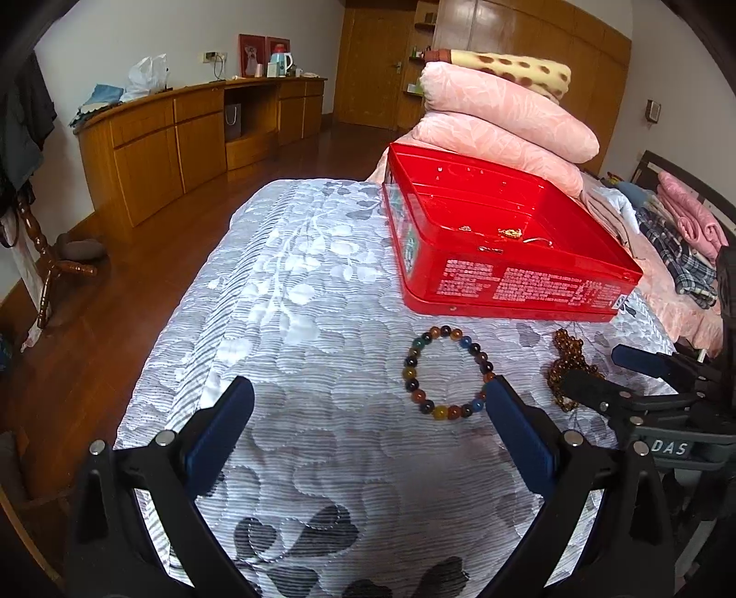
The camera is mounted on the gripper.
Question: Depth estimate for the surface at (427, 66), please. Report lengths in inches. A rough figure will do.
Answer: 27 in

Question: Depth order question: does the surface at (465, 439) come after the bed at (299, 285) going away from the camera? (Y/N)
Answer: N

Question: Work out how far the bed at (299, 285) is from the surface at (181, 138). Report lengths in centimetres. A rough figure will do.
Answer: 150 cm

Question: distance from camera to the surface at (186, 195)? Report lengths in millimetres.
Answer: 1286 mm

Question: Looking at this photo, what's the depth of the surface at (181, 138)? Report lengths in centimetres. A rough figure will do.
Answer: 103 cm

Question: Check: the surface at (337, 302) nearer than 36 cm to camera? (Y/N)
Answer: Y

